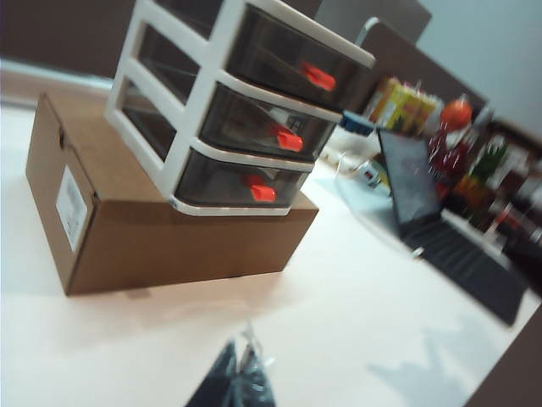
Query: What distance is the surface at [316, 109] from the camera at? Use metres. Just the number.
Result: 0.319
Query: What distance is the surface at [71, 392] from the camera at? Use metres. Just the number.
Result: 0.233
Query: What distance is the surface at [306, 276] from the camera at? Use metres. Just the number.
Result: 0.470
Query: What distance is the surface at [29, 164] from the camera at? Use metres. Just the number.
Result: 0.375
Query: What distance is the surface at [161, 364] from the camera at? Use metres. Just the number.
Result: 0.278
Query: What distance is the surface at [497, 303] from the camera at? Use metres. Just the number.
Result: 0.675
